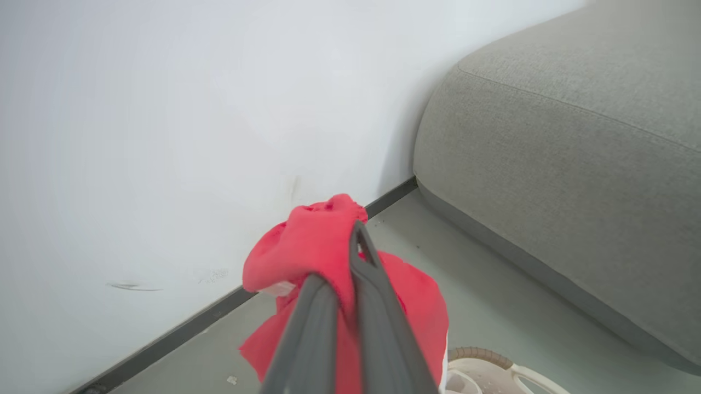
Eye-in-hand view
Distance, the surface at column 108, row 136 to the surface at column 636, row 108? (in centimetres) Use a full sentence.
Going straight from the surface at column 108, row 136 to the surface at column 636, row 108 covers 53.7cm.

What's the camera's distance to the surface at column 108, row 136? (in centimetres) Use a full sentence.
From where the picture was taken, the surface at column 108, row 136 is about 23.9cm away.

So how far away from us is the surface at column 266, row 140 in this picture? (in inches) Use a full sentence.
The surface at column 266, row 140 appears at a camera distance of 13.6in.

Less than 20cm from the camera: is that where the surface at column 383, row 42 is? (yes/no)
No

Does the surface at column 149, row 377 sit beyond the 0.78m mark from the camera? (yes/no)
No

